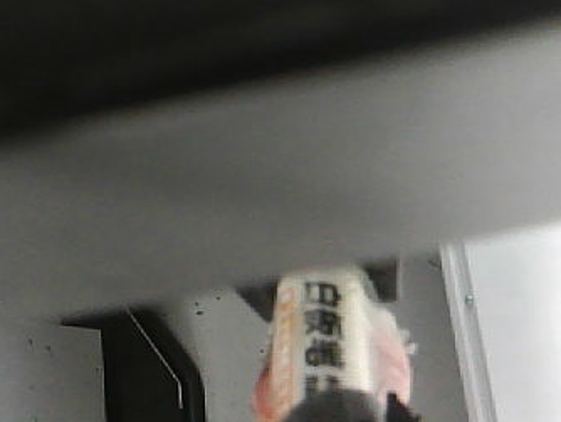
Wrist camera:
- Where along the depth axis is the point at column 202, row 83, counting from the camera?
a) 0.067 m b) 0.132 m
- b
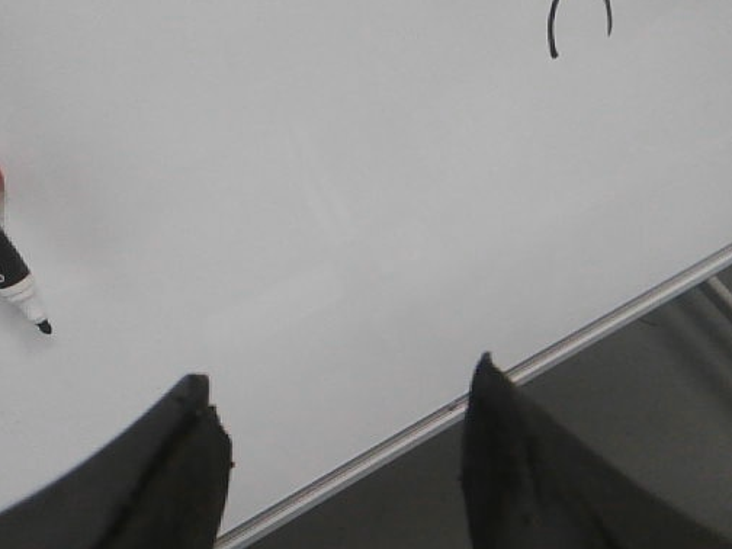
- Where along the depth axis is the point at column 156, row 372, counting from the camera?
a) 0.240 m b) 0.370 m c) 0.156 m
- b
